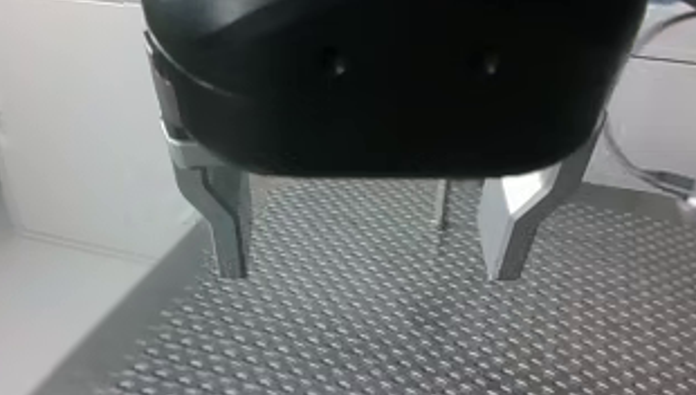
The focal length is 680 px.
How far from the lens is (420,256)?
2.270ft

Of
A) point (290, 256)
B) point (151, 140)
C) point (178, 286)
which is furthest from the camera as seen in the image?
point (151, 140)

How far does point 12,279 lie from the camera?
5.955ft

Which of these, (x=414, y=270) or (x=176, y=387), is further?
(x=414, y=270)

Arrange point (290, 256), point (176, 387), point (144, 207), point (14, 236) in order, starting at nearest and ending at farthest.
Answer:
point (176, 387), point (290, 256), point (144, 207), point (14, 236)

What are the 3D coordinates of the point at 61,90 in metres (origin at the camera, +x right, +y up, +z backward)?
(-0.698, 0.260, -1.653)

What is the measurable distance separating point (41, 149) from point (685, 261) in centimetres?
157.6

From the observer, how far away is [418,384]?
1.757ft

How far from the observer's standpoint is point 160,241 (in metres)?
1.799

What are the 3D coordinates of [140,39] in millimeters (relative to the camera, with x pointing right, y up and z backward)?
(-458, 349, -1507)

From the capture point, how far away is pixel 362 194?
80.3cm

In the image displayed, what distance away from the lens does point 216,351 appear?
1.837 ft

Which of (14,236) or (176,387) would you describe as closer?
(176,387)

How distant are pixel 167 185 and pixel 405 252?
112.6cm

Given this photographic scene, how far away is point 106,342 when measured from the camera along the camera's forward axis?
22.18 inches

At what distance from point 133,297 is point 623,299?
1.489 ft

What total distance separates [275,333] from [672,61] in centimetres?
99.6

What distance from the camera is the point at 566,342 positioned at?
23.15 inches

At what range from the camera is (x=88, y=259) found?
6.233 feet

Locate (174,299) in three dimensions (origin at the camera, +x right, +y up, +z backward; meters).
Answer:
(-0.160, -0.094, -0.617)

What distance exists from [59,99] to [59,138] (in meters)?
0.113

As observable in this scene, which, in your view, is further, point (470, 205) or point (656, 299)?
point (470, 205)

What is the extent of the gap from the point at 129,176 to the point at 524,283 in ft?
4.250
